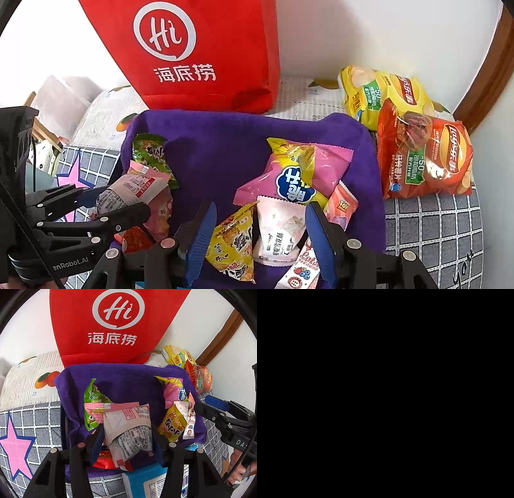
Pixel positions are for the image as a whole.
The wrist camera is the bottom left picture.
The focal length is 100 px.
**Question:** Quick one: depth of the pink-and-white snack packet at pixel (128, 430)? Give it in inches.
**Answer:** about 3.7 in

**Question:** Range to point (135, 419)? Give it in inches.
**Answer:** about 4.0 in

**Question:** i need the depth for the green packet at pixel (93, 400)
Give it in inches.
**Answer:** about 5.5 in

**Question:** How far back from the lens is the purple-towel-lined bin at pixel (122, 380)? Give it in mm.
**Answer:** about 222 mm

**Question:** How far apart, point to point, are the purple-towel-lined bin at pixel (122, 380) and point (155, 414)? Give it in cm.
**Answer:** about 10.7 cm

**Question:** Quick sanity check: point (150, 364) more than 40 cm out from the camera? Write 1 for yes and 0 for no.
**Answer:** 0

